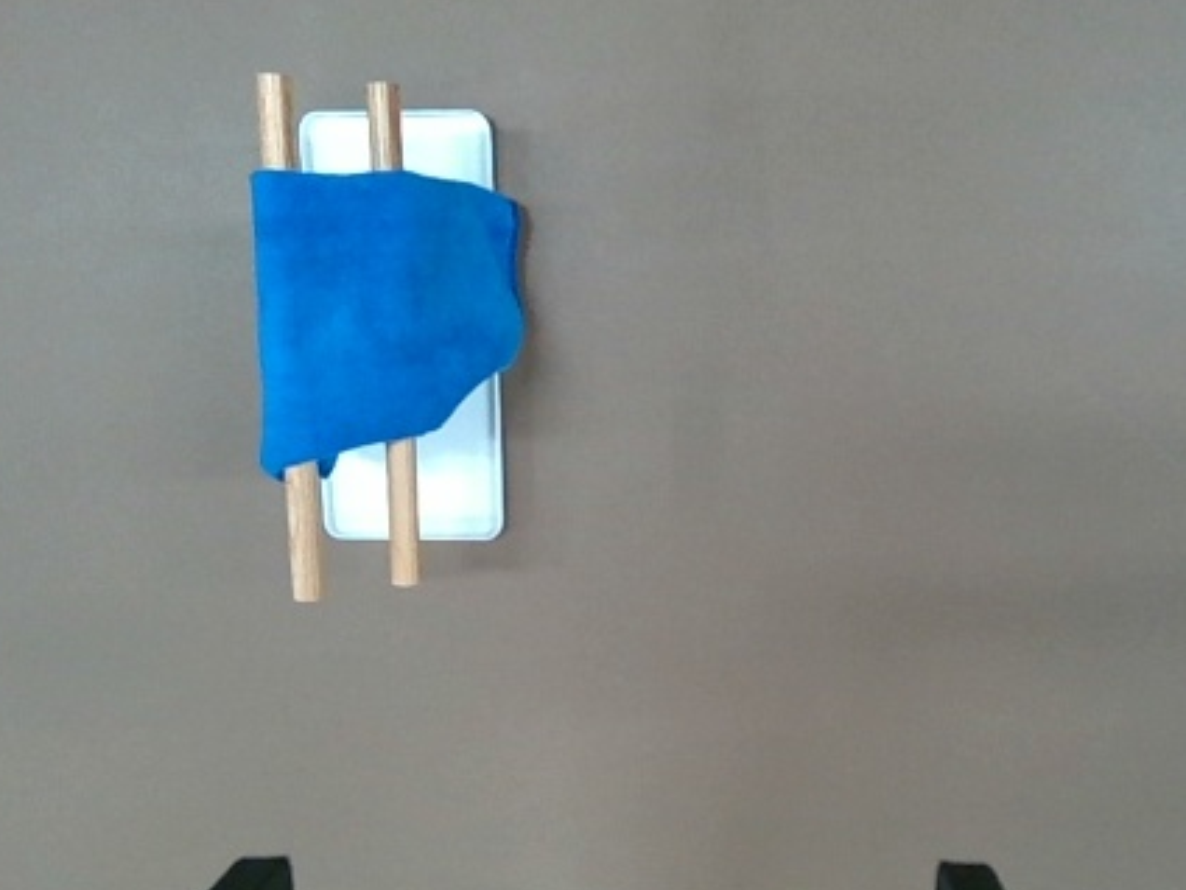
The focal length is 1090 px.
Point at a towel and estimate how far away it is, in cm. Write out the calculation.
Pixel: (390, 312)
Opposite edges: (384, 170), (393, 439)
Size in the image = sqrt((393 - 384)^2 + (439 - 170)^2) = 269 px
Actual size ≈ 12.4 cm
Depth = focal length * actual size / size in the image = 1090 * 12.4 / 269 = 50.2 cm
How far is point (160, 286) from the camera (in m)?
0.623
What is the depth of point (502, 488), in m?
0.636
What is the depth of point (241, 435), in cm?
63.9
